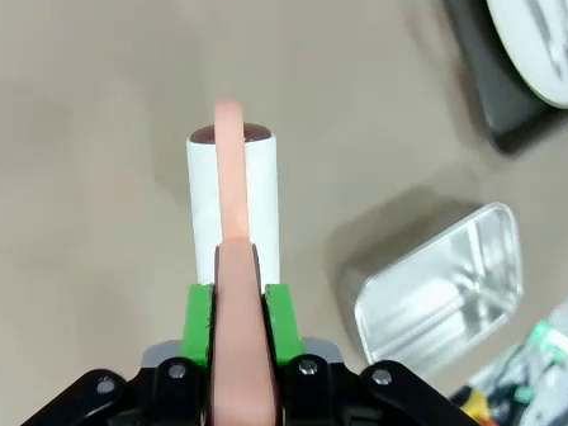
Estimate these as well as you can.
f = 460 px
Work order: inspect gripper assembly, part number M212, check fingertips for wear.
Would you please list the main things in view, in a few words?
Gripper, white roll with pink handle, metal tray, white plate, black tray

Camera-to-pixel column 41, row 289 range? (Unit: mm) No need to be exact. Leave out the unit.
325

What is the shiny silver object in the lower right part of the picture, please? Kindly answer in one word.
Tray

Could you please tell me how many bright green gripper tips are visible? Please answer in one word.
Two

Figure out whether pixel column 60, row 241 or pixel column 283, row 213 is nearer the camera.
pixel column 60, row 241

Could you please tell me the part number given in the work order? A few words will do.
Part number M212

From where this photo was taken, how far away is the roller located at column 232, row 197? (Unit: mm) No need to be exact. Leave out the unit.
175

